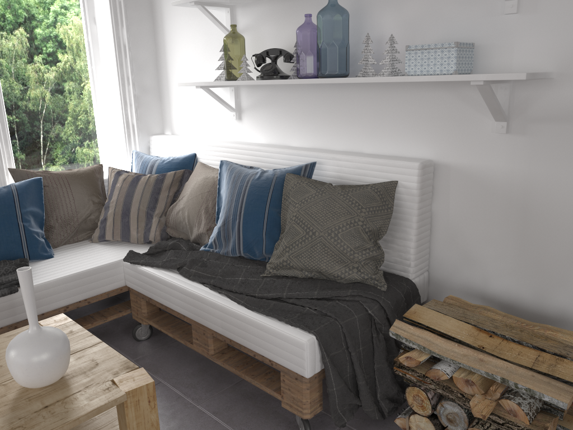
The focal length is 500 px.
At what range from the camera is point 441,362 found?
1573 mm

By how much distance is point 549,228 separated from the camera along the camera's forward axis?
5.87 feet

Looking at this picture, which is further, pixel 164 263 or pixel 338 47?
pixel 338 47

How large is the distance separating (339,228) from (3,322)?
56.8 inches

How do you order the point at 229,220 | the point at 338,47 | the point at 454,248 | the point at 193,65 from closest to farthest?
the point at 454,248 < the point at 229,220 < the point at 193,65 < the point at 338,47

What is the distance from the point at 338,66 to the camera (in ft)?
30.7

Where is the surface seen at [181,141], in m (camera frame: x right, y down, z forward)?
(-0.65, -0.45, 3.06)

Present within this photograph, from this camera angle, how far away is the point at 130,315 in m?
2.78

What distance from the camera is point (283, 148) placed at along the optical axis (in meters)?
2.49

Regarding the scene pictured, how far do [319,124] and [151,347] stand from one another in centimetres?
137

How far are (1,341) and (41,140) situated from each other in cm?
186

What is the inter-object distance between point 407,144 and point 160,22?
1913 millimetres

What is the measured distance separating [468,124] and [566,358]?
0.90 metres

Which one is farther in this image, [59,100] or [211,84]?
[59,100]

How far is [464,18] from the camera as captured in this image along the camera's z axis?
184cm

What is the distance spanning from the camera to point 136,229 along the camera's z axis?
2.61m

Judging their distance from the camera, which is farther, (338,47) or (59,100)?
(338,47)

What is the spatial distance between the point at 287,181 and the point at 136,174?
1078 millimetres

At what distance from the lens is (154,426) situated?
1.36 meters

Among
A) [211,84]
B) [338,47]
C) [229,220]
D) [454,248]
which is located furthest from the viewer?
[338,47]

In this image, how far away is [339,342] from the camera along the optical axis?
1.71 m

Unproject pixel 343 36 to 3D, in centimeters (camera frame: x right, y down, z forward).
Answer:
(100, -311, 864)

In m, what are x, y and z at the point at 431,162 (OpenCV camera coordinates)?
(0.59, -0.21, 2.01)
